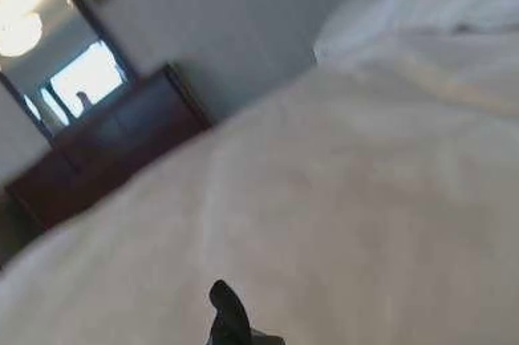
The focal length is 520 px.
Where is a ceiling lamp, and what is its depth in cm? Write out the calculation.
Pixel: (19, 36)
Opposite edges: (12, 21), (28, 50)
Size in the image = √((28 − 12)² + (50 − 21)²) = 33 px
True size ≈ 18.6 cm
Depth = focal length × true size ÷ size in the image = 520 × 18.6 ÷ 33 = 293.1 cm
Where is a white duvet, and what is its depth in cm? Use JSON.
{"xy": [426, 211], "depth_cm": 32.8}
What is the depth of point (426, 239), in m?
0.30
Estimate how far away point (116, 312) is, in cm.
52.2
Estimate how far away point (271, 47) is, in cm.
314.8
